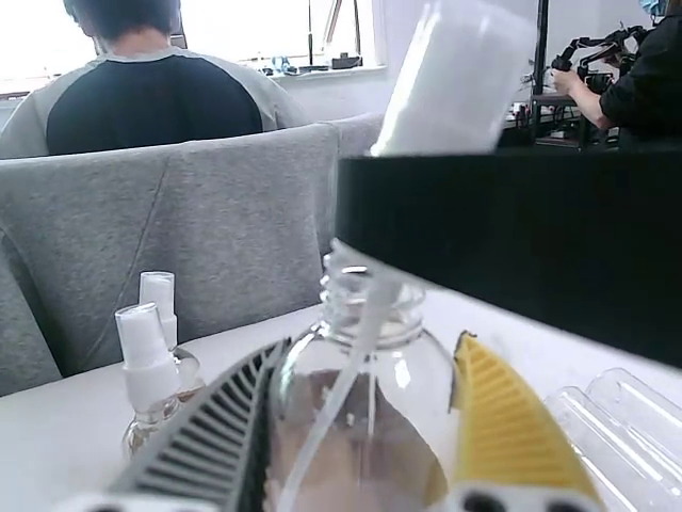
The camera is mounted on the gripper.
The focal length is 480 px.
Query: Between the point at (147, 483) and the point at (108, 335), what's the distance?
(1) 507 mm
(2) 1772 mm
(3) 271 mm
(4) 948 mm
Result: (1) 507 mm
Query: How far into the scene is the point at (147, 483), counting from the camera?
(1) 297 mm
(2) 77 mm
(3) 39 mm
(4) 151 mm
Result: (2) 77 mm
Query: how much behind the point at (108, 335) is the point at (11, 50)
(1) 682 mm
(2) 1402 mm
Result: (2) 1402 mm
Query: I'd like the distance from the camera to the point at (653, 446).
(1) 313 mm
(2) 899 mm
(3) 530 mm
(4) 184 mm
Result: (1) 313 mm
Query: Given the point at (392, 27) and the point at (250, 339), return the one closer to the camera.
(1) the point at (250, 339)
(2) the point at (392, 27)
Result: (1) the point at (250, 339)
